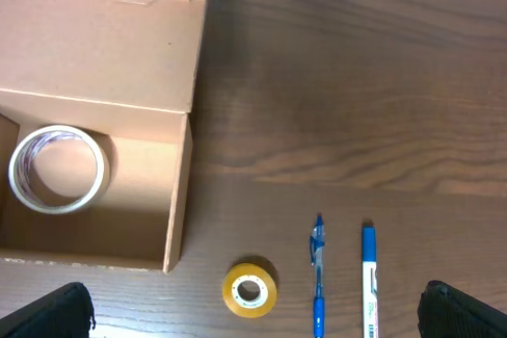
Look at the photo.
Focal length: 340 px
Prompt: Measuring sideways from the box at pixel (x=83, y=63), which edge of the frame, left or right, could a ruler reach only in the longest distance?
Response: Right.

Prompt: When laying out callouts, which side of the white roll, right or left, is farther from the gripper?
Response: Left.

